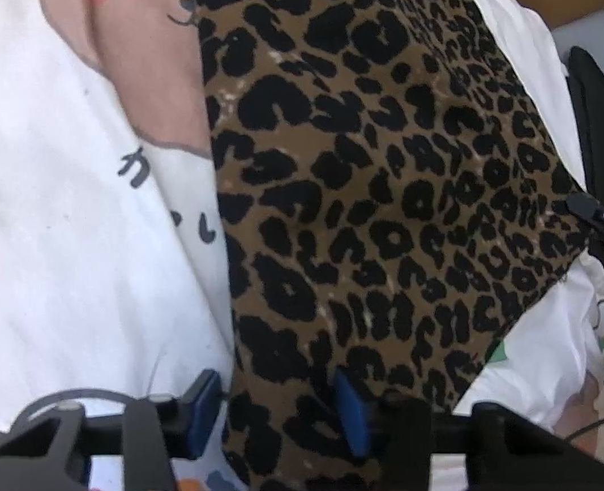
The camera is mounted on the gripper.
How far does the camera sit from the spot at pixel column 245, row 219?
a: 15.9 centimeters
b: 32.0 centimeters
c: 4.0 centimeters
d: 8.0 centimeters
a
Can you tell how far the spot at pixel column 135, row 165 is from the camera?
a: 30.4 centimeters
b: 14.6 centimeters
b
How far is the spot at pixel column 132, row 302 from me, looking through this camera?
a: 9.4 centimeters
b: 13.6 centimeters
b
